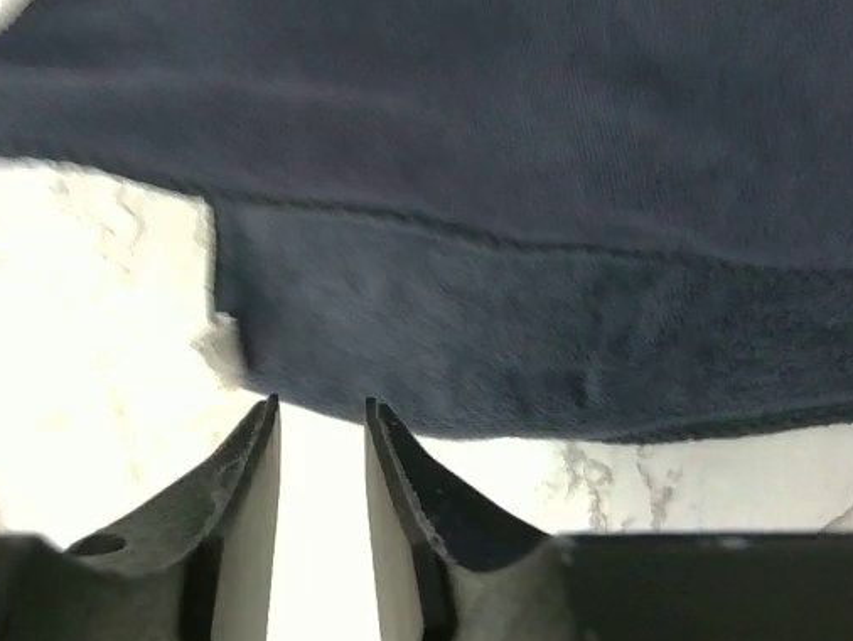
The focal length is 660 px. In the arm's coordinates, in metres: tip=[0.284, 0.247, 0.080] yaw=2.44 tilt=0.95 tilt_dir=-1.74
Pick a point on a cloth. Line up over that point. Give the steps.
Cloth: pixel (531, 172)
Spot straight below the gripper: (449, 374)
Offset right in the picture: about 0.027 m
Offset up in the picture: about 0.059 m
Picture right, in the arm's axes = (cos(yaw), sin(yaw)) = (cos(2.44), sin(2.44)) = (-0.764, 0.645)
Picture up, in the arm's axes = (-sin(yaw), cos(yaw)) = (-0.645, -0.764)
Move = offset right * picture right + offset up * picture up = 0.027 * (-0.764, 0.645) + 0.059 * (-0.645, -0.764) = (-0.059, -0.028) m
Target = tip + move = (0.284, 0.247) + (-0.059, -0.028) = (0.225, 0.219) m
Distance to move = sqrt((-0.059)^2 + (-0.028)^2) = 0.065 m
Lined up before the move (within 0.02 m)? 0.065 >= 0.02, so no
